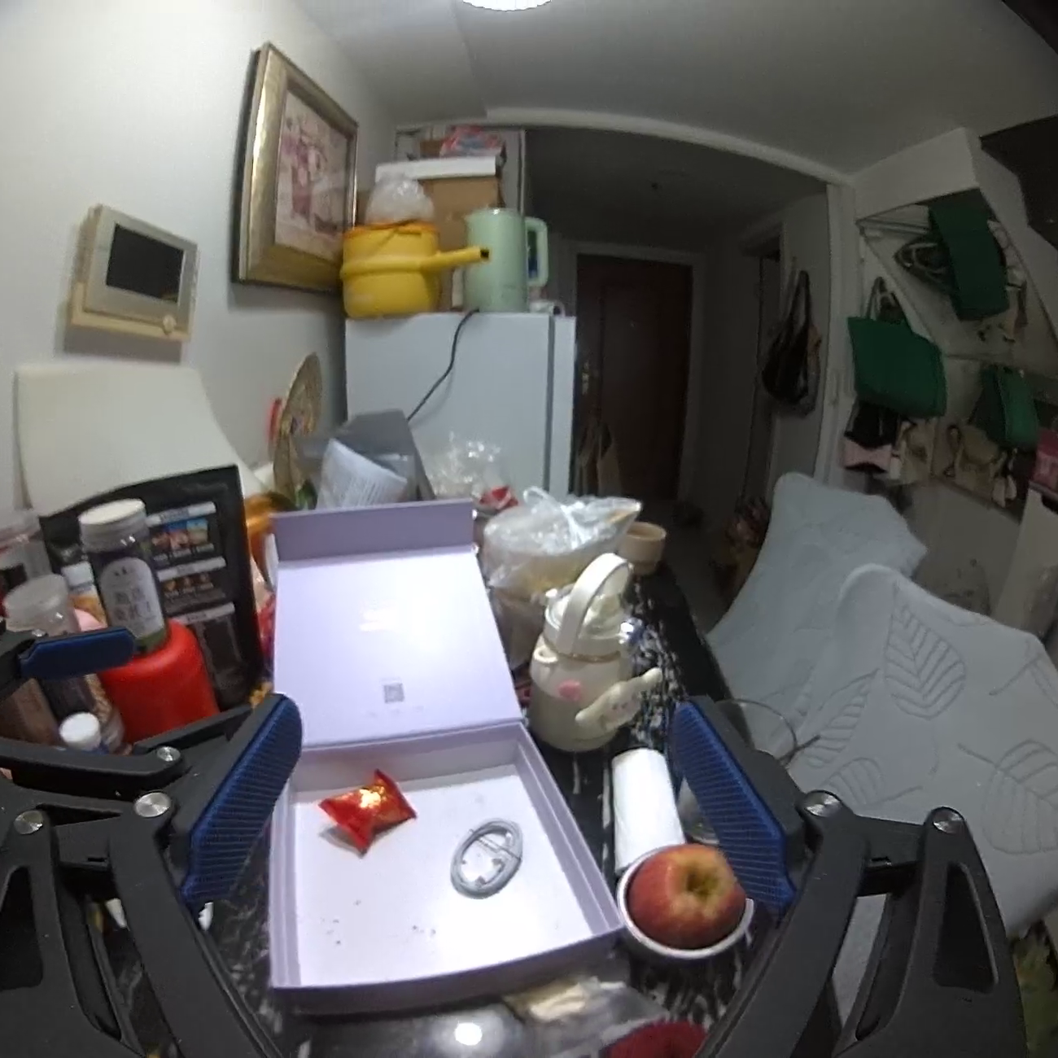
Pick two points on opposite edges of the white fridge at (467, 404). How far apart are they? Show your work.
Physical size ≈ 50.3 cm
Opposite edges: (347, 404), (573, 404)
Apparent size = 573 - 347 = 226 px
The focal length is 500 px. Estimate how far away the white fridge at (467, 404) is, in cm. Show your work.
Distance = focal length × physical size / apparent size = 500 × 50.3 / 226 = 111.3 cm
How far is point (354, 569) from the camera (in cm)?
53.0
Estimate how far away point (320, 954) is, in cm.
25.6
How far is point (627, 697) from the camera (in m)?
0.42
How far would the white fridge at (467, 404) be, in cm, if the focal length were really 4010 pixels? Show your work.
Distance = focal length × physical size / apparent size = 4010 × 50.3 / 226 = 892.5 cm
